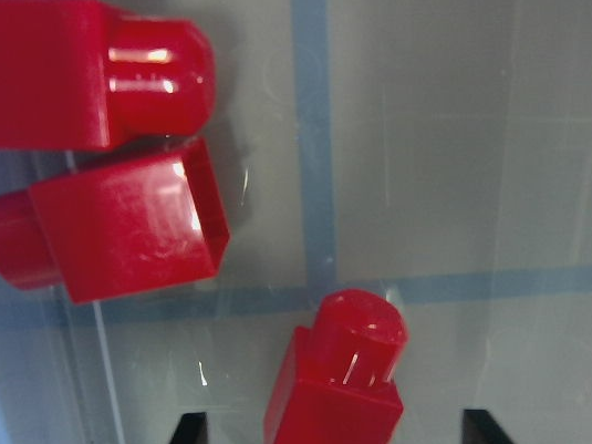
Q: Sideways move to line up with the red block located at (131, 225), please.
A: 50 millimeters to the left
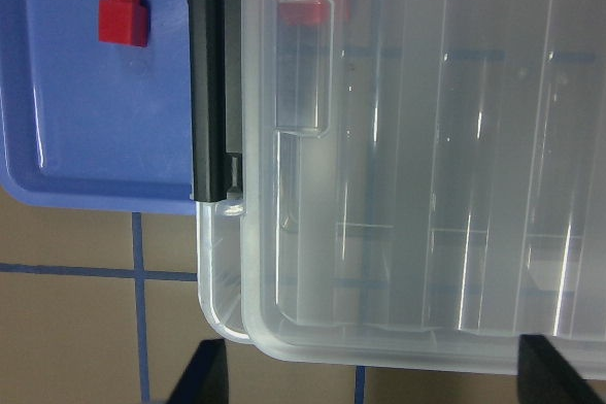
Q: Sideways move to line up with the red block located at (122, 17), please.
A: 201 millimeters to the left
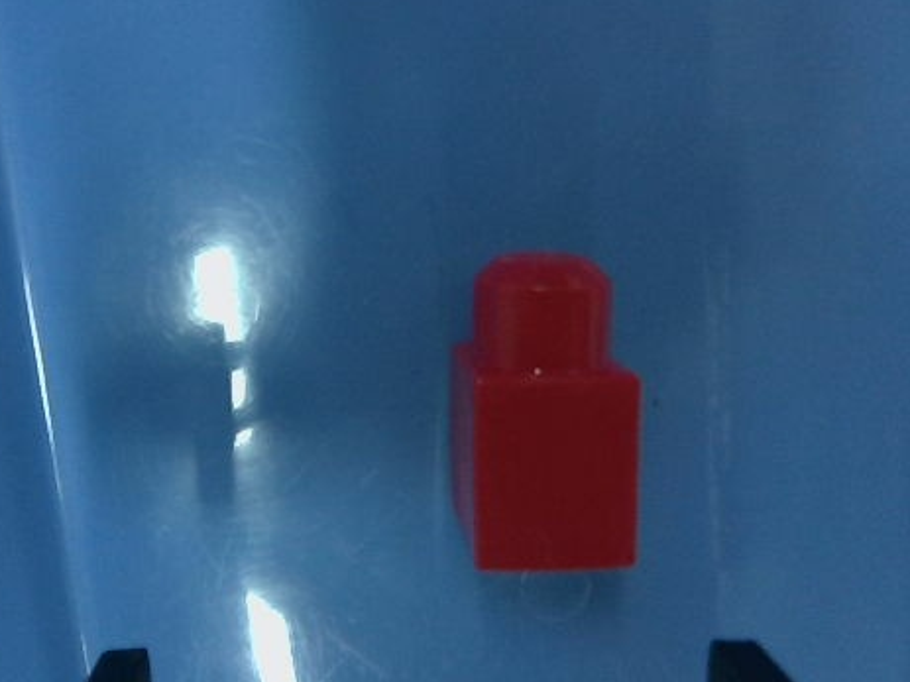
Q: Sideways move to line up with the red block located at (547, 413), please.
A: 23 millimeters to the right
